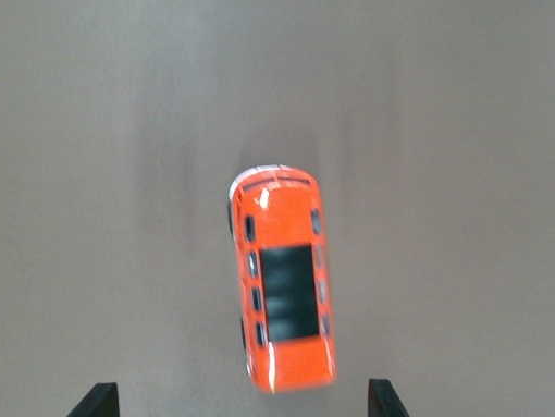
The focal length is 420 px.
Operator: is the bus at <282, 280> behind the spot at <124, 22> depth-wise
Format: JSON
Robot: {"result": false}
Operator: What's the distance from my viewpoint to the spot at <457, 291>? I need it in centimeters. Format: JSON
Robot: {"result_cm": 28.2}
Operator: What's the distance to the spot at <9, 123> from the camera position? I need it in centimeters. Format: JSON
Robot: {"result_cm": 24.6}
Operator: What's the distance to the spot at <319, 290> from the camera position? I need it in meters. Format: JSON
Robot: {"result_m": 0.210}
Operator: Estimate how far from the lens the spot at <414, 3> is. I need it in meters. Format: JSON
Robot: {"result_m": 0.279}
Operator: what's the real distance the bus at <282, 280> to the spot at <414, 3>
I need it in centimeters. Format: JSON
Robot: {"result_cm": 20.2}
